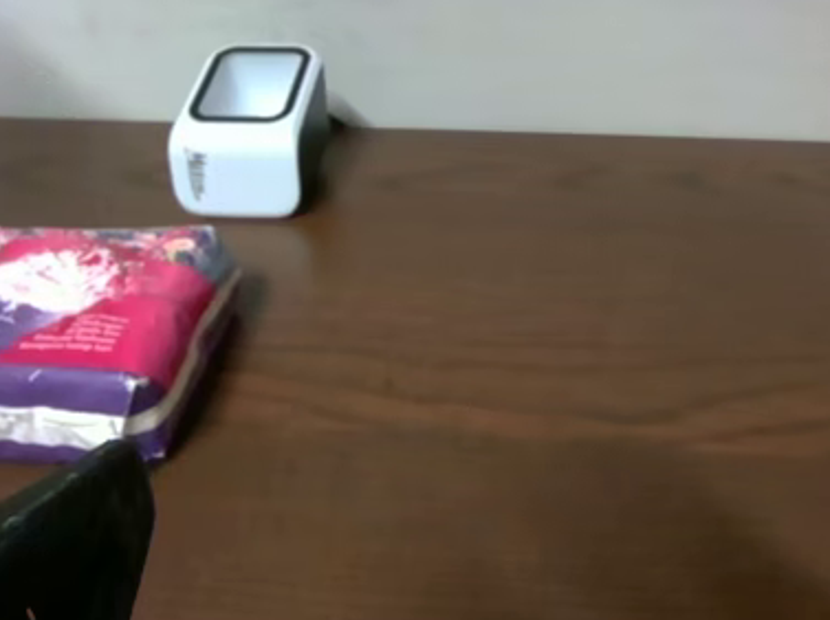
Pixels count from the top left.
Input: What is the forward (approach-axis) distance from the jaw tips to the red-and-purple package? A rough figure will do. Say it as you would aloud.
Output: One hundred sixty-five millimetres
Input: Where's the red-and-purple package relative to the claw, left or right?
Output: Left
